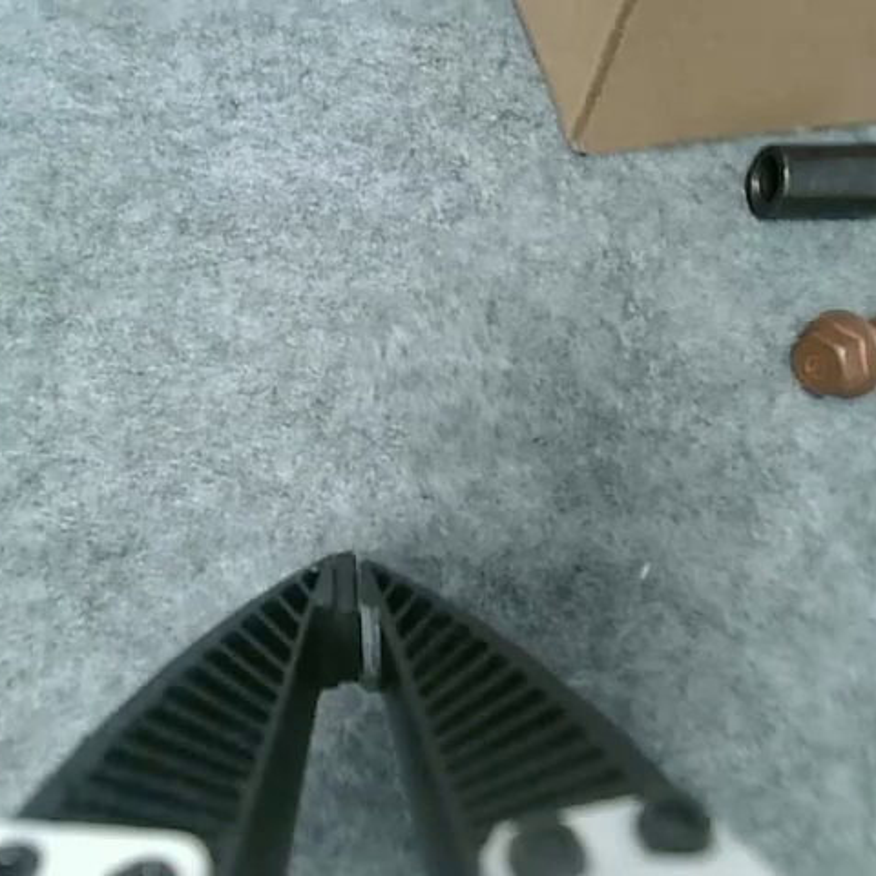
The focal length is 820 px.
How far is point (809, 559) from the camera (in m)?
0.179
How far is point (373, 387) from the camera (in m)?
0.182
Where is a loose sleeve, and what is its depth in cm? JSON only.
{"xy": [825, 183], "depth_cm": 20.4}
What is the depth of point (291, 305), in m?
0.188
